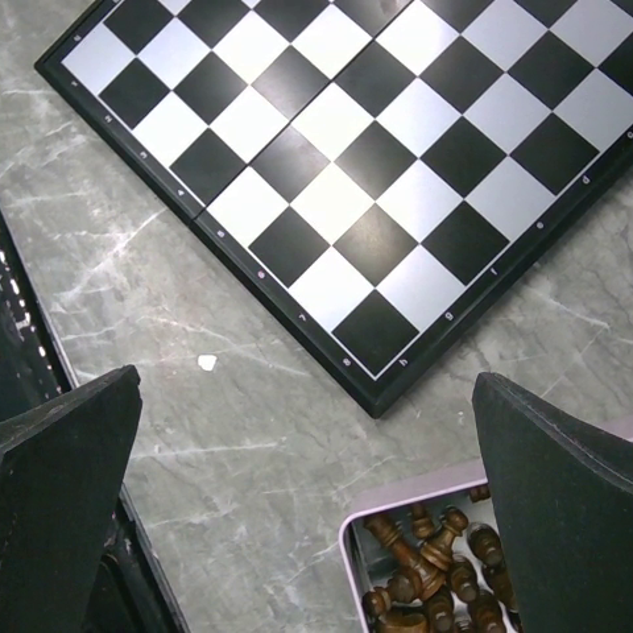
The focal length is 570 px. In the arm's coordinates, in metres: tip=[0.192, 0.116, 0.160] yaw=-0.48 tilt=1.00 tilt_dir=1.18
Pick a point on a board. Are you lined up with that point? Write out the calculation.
Board: at (379, 141)
Where the gripper would land if lowered vertically: (354, 387)
Offset right in the picture ≈ 0.014 m
Offset up in the picture ≈ 0.127 m
Picture right, in the arm's axes = (cos(yaw), sin(yaw)) = (cos(-0.48), sin(-0.48)) = (0.887, -0.462)
Picture up, in the arm's axes = (-sin(yaw), cos(yaw)) = (0.462, 0.887)
Move = offset right * picture right + offset up * picture up = 0.014 * (0.887, -0.462) + 0.127 * (0.462, 0.887) = (0.071, 0.106) m
Goal = tip + move = (0.192, 0.116) + (0.071, 0.106) = (0.263, 0.222) m
Length of the move = sqrt(0.071^2 + 0.106^2) = 0.128 m
Lined up (within 0.02 m)? 0.128 >= 0.02, so no
